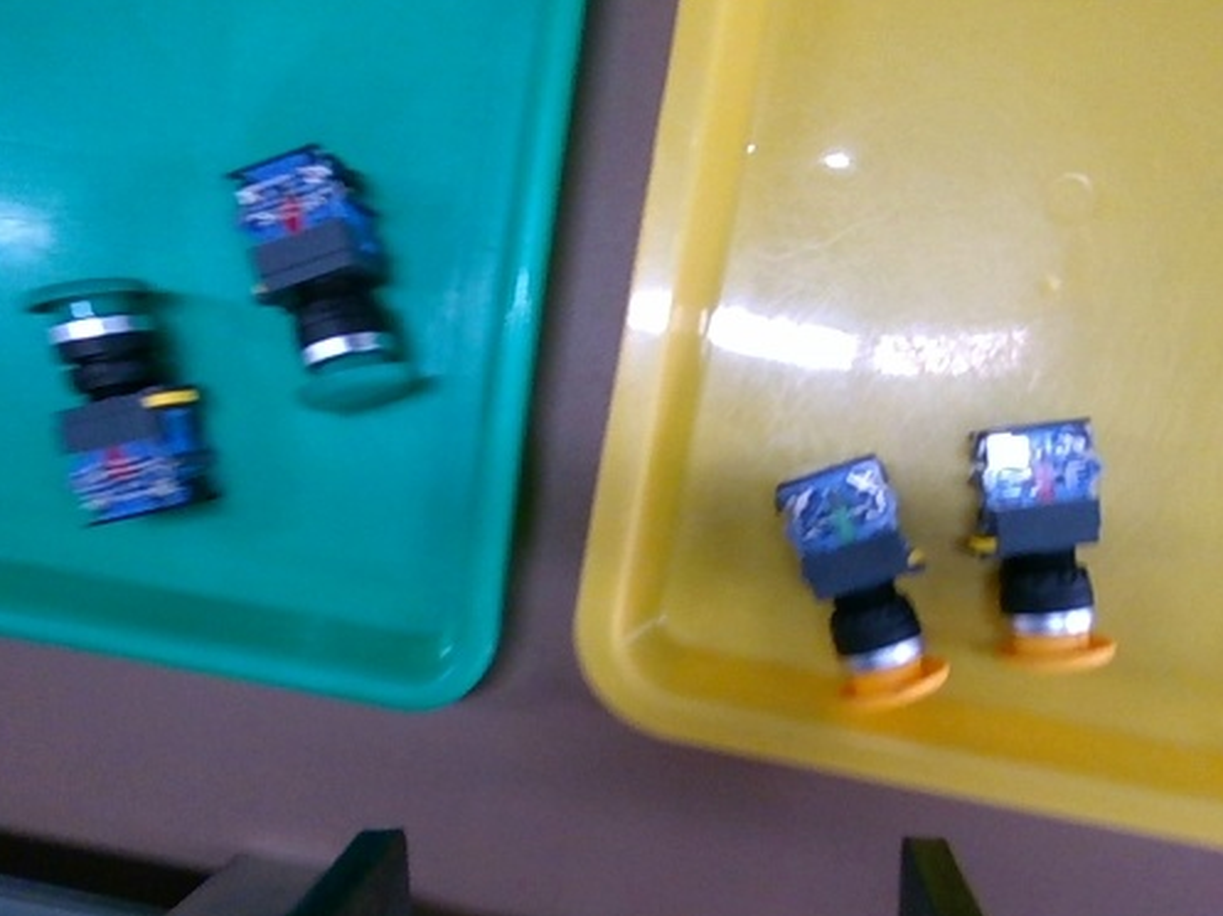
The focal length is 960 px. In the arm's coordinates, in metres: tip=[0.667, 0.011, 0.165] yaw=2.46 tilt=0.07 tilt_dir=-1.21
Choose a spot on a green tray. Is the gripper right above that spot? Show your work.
Green tray: pixel (114, 65)
Where the gripper would land: (717, 655)
Gap right in the image: about -0.205 m
Gap up in the image: about 0.206 m
Image right, in the arm's axes = (cos(yaw), sin(yaw)) = (cos(2.46), sin(2.46)) = (-0.777, 0.630)
Image up, in the arm's axes = (-sin(yaw), cos(yaw)) = (-0.630, -0.777)
Move = gap right * image right + gap up * image up = -0.205 * (-0.777, 0.630) + 0.206 * (-0.630, -0.777) = (0.030, -0.289) m
New position = tip + move = (0.667, 0.011) + (0.030, -0.289) = (0.697, -0.278) m
Length of the move = sqrt(0.030^2 + (-0.289)^2) = 0.291 m
Lined up (within 0.02 m)? 0.291 >= 0.02, so no
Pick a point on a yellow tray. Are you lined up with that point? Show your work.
Yellow tray: pixel (1165, 185)
Where the gripper would land: (717, 655)
Gap right in the image: about 0.148 m
Gap up in the image: about 0.155 m
Image right, in the arm's axes = (cos(yaw), sin(yaw)) = (cos(2.46), sin(2.46)) = (-0.777, 0.630)
Image up, in the arm's axes = (-sin(yaw), cos(yaw)) = (-0.630, -0.777)
Move = gap right * image right + gap up * image up = 0.148 * (-0.777, 0.630) + 0.155 * (-0.630, -0.777) = (-0.213, -0.027) m
New position = tip + move = (0.667, 0.011) + (-0.213, -0.027) = (0.454, -0.016) m
Length of the move = sqrt((-0.213)^2 + (-0.027)^2) = 0.215 m
Lined up (within 0.02 m)? 0.215 >= 0.02, so no
